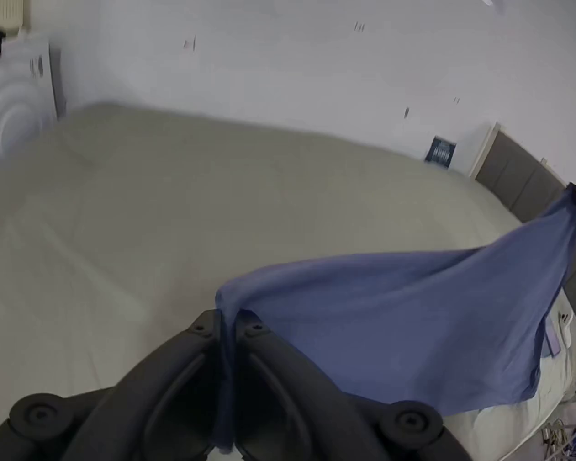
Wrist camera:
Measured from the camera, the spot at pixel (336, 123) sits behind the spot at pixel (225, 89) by 0.15m.
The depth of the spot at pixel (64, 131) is 0.55m.
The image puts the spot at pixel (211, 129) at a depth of 0.78m.
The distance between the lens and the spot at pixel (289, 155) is 0.77m.
